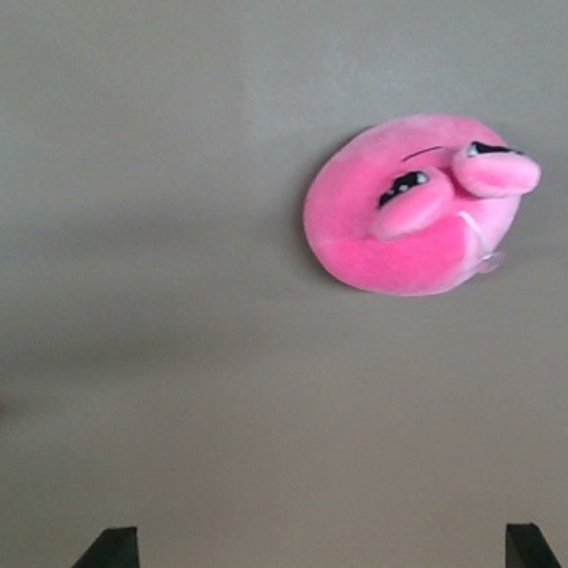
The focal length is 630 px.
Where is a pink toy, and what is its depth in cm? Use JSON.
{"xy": [412, 208], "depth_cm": 43.4}
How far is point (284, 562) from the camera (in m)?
0.695
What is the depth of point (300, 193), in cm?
60.1
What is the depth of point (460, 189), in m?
0.466
